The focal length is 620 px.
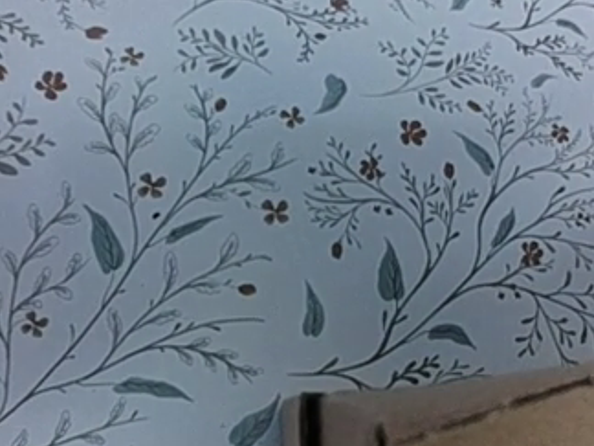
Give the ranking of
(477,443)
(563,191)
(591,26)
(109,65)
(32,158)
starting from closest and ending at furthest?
1. (477,443)
2. (32,158)
3. (109,65)
4. (563,191)
5. (591,26)

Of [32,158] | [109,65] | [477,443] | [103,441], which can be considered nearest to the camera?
[477,443]

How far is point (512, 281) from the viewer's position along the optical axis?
32.7 cm

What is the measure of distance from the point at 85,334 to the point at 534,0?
1.190ft

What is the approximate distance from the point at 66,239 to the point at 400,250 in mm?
166

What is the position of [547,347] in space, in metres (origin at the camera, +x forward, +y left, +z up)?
(0.319, -0.137, -0.068)

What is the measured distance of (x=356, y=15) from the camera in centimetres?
36.3

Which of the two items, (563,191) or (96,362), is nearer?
(96,362)

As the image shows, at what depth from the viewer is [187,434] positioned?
0.267m

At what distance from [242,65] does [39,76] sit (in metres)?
0.110

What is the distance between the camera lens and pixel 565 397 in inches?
4.22

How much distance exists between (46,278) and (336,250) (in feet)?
0.464

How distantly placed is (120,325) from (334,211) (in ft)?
0.395

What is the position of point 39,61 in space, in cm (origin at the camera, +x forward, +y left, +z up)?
(31.0, 13.9, 8.7)

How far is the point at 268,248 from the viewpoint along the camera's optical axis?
304 millimetres

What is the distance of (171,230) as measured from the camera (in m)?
0.296

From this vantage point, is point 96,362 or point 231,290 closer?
point 96,362

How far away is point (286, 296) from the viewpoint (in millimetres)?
298

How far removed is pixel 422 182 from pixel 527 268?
0.251 ft

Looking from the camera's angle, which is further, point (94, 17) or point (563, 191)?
point (563, 191)

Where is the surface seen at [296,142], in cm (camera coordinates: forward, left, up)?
(32.5, 0.1, 4.2)

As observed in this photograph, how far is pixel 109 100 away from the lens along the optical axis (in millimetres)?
311

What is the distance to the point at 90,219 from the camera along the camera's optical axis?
0.290 meters
